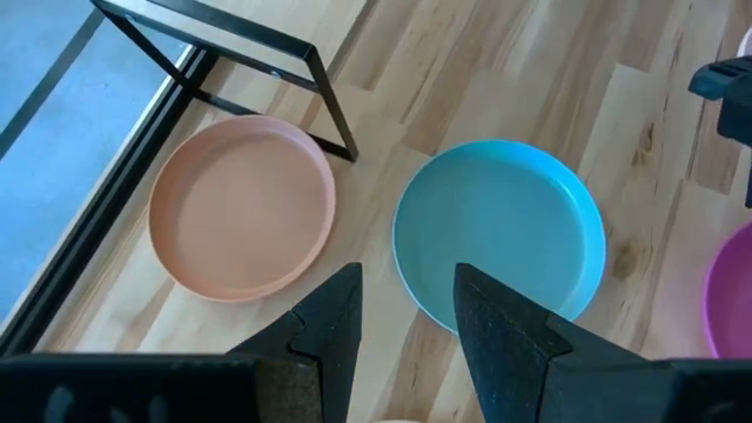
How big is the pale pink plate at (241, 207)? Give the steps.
True span: about 18.5 cm
Edges: (155, 252), (328, 165)
Span in pixels = sqrt((328 - 155)^2 + (252 - 165)^2) = 194 px
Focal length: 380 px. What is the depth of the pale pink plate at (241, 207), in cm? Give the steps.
Distance from the camera = focal length * true span / span in pixels = 380 * 18.5 / 194 = 36.2 cm
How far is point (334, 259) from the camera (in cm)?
36.5
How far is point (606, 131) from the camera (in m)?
0.379
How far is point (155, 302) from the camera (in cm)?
36.7
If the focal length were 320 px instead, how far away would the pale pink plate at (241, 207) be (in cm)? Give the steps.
Distance from the camera = focal length * true span / span in pixels = 320 * 18.5 / 194 = 30.5 cm
